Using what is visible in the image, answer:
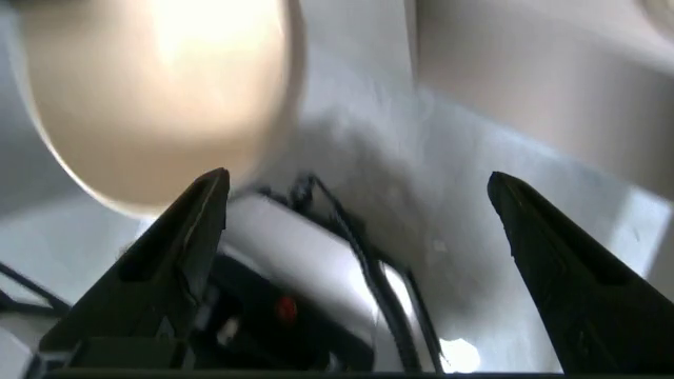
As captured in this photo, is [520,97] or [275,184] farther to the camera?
[275,184]

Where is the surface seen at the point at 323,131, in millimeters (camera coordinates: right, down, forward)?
(-22, -109, 656)

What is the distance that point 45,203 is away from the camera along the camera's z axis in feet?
1.97

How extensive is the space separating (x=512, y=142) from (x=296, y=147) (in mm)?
383

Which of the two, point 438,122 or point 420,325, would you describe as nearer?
point 420,325

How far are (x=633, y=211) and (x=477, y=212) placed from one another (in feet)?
0.73

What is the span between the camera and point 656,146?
0.42 meters

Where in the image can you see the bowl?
[159, 85]

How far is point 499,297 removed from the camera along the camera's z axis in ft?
1.93

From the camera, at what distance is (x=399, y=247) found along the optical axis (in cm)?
63.5

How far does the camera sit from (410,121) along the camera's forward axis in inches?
23.73

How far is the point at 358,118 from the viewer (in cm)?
63.1

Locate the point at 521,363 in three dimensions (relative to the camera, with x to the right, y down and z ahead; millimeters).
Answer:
(319, 300, 587)

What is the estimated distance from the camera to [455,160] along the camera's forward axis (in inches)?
23.09

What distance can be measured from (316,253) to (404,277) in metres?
0.12

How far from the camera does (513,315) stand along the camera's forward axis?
58.5 centimetres

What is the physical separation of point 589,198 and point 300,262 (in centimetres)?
45.7
